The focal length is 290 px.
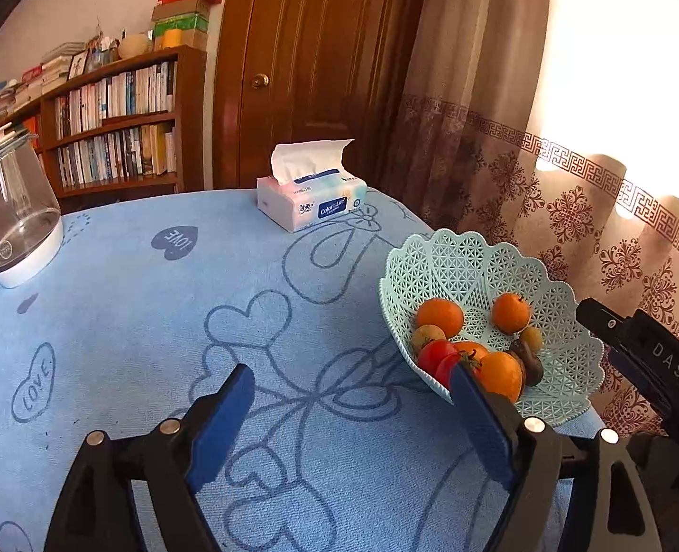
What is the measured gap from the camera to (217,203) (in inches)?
15.69

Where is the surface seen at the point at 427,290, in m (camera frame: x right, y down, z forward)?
(0.086, 0.014, 0.276)

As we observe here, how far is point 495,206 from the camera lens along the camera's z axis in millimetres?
843

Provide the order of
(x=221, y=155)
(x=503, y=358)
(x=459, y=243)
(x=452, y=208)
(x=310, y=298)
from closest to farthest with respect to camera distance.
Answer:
(x=503, y=358)
(x=310, y=298)
(x=459, y=243)
(x=452, y=208)
(x=221, y=155)

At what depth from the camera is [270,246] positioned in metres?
0.324

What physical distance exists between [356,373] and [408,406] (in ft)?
0.151

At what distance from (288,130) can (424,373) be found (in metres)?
1.246

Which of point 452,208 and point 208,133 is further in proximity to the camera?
point 208,133

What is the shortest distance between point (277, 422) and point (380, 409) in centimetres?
7.1

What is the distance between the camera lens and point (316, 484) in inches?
5.46

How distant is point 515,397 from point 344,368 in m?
0.124

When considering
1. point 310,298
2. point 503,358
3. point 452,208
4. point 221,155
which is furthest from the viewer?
point 221,155

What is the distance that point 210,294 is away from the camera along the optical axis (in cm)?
25.1

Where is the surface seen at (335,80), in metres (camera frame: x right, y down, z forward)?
(-0.026, -0.833, 1.045)

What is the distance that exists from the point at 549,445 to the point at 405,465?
0.417 ft

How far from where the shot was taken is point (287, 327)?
235 mm

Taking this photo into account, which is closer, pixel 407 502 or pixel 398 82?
pixel 407 502

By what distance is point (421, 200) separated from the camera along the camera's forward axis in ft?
3.121

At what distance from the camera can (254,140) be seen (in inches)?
45.61

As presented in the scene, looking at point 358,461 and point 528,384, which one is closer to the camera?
point 358,461

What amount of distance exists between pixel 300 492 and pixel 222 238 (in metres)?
0.283

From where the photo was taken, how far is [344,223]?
389mm

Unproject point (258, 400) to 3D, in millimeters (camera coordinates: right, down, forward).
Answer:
(-56, 83, 179)
